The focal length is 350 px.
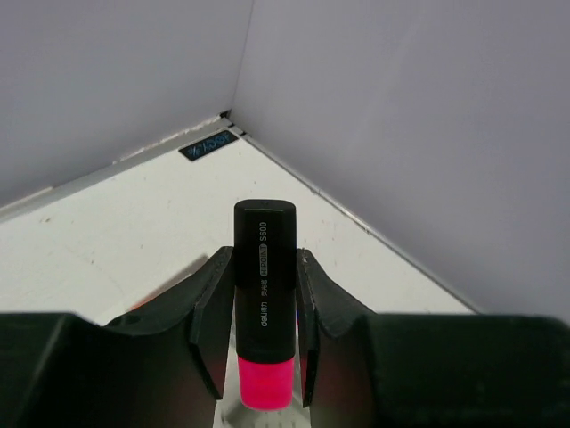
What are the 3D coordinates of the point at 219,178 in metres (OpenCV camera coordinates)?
(-0.089, -0.058, 0.529)

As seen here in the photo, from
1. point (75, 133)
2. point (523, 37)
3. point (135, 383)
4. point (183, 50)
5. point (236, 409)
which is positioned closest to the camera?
point (135, 383)

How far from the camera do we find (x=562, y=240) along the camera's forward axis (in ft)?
1.421

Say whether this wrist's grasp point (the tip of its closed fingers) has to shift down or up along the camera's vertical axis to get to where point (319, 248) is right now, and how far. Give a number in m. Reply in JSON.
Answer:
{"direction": "down", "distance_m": 0.026}

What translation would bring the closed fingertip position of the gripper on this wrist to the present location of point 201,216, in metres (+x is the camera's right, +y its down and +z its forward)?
(-0.098, -0.018, 0.324)

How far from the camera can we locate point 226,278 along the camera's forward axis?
11.6 centimetres

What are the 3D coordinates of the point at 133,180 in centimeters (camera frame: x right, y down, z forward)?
(-20.1, -5.1, 48.2)

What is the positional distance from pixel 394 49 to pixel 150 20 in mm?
307

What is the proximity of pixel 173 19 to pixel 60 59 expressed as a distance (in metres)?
0.152

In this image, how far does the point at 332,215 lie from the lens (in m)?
0.543

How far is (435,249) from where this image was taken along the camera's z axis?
0.542m

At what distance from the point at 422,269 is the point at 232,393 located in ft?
1.161

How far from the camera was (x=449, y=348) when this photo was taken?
0.032m

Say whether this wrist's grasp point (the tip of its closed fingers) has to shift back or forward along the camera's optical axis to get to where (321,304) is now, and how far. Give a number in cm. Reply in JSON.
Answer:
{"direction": "back", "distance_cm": 6.3}

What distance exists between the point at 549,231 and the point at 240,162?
43.7 centimetres

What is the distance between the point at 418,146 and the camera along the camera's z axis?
0.488 metres

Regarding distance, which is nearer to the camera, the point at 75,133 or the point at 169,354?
the point at 169,354

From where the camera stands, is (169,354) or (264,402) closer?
(169,354)

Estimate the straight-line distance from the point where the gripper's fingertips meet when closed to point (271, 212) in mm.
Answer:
25

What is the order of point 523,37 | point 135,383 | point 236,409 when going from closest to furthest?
point 135,383 → point 236,409 → point 523,37

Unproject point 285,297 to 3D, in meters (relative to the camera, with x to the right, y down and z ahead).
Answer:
(0.003, 0.032, 0.140)

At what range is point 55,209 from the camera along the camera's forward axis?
1.378 feet

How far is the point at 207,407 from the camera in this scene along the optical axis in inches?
3.36

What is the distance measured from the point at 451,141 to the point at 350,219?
7.09 inches

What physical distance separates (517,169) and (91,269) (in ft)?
1.698

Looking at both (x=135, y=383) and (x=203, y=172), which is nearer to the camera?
(x=135, y=383)

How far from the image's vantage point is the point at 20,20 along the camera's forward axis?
12.54 inches
